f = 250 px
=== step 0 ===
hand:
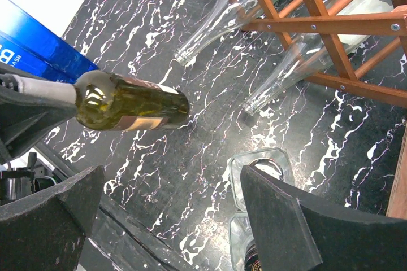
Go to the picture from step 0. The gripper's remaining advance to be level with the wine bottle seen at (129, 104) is 148 mm.
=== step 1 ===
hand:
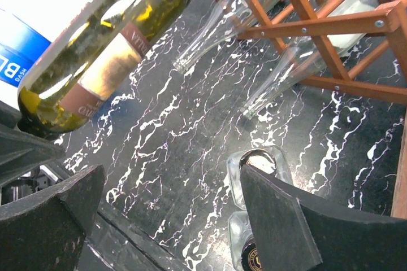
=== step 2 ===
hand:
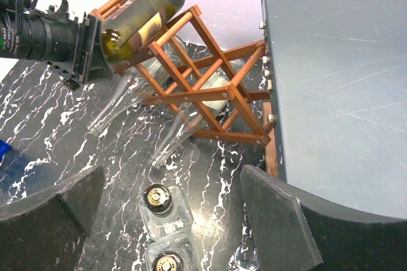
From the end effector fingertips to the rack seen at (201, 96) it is 283 mm.
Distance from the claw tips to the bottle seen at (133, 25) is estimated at 356 mm.
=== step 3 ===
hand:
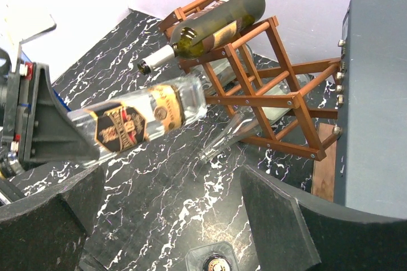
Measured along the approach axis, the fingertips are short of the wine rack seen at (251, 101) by 270 mm.
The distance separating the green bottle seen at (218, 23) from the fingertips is 398 mm.
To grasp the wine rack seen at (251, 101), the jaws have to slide right.
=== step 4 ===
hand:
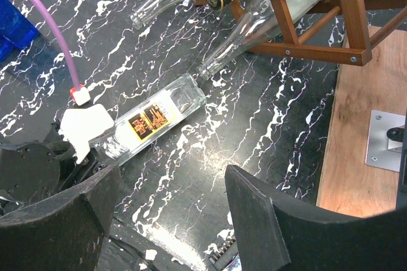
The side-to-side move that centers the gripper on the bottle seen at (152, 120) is 37 mm to the left.
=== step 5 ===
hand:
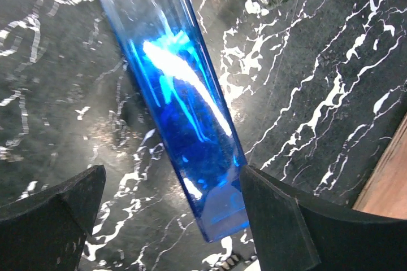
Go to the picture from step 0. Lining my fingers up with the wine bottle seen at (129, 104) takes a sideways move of 53 mm to the left.
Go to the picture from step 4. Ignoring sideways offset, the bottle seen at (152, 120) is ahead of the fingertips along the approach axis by 239 mm.
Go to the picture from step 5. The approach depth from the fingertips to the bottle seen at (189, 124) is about 50 mm.
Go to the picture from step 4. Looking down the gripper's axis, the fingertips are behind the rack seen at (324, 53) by 222 mm.
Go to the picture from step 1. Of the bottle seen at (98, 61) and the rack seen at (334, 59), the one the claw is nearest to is the bottle.
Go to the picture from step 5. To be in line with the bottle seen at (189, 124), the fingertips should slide 14 mm to the right.
